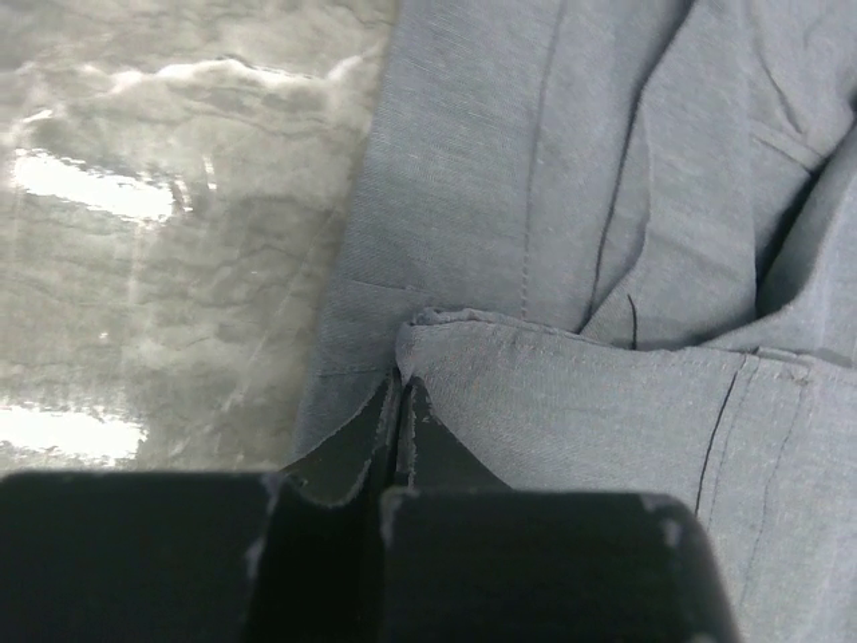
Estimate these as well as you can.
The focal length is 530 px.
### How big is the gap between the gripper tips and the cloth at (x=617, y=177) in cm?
~9.6 cm

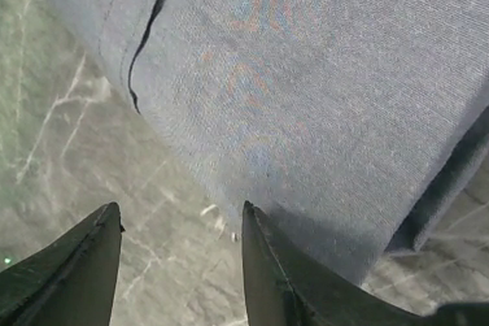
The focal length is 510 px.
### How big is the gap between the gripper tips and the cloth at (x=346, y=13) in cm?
~7.2 cm

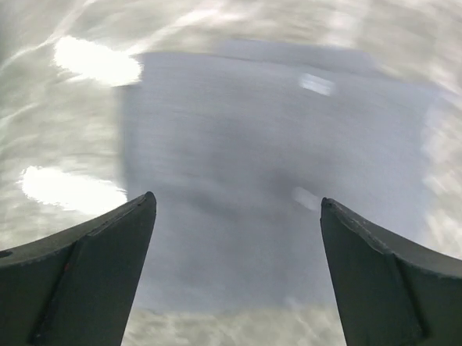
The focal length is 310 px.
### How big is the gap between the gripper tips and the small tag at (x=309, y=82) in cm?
~15.9 cm

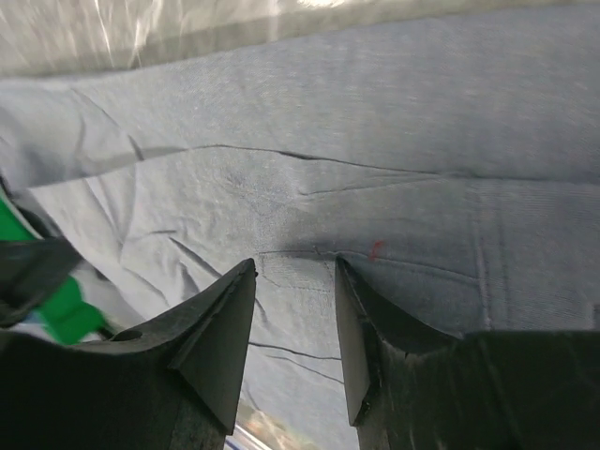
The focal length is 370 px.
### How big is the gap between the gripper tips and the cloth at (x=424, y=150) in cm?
~7.0 cm

